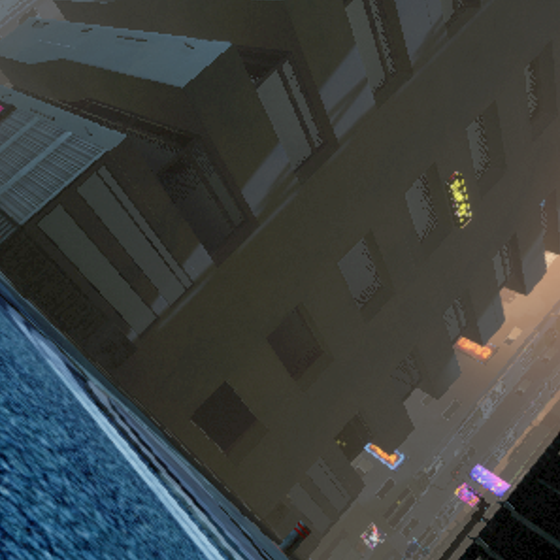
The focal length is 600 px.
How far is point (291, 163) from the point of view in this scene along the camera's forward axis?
15479 millimetres

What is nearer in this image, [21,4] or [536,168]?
[536,168]

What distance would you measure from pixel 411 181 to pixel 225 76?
24.8ft

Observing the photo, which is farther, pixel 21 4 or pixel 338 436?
pixel 21 4

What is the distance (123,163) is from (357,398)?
12235 mm

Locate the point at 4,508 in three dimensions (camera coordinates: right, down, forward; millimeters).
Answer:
(-585, 483, 1227)

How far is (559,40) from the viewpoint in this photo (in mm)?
20513

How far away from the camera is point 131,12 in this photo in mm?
17902

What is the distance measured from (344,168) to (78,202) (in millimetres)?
7347

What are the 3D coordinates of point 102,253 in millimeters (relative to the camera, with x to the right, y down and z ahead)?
(-3713, -542, 12325)

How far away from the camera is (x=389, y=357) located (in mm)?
20954

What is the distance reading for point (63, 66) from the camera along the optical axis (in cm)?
1664

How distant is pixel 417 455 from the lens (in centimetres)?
3448

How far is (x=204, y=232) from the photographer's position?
14450 millimetres

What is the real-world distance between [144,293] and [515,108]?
1403 centimetres

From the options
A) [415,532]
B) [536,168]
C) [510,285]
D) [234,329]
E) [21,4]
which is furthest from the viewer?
[415,532]

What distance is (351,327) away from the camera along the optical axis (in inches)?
744

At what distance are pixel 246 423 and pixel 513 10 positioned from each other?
1451 centimetres

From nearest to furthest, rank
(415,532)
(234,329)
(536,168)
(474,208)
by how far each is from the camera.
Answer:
(234,329) → (474,208) → (536,168) → (415,532)

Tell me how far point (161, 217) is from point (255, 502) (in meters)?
10.5

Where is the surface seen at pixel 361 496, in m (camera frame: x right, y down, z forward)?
(4.46, 12.22, 34.07)

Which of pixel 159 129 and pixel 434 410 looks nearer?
pixel 159 129

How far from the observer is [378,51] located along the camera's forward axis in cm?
1604
